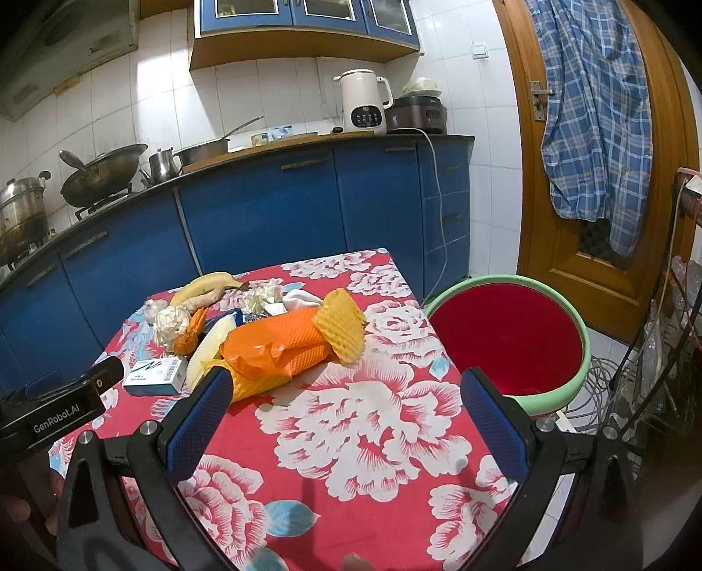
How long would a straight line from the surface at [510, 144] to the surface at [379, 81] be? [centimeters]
I get 64cm.

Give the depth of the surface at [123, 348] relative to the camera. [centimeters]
The camera is 35cm from the surface at [123, 348].

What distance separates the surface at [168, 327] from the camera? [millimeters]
Somewhere near 291mm.

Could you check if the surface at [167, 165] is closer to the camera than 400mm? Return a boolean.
False

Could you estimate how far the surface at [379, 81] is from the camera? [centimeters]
About 84cm from the camera.

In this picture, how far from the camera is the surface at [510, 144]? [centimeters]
About 93cm from the camera.

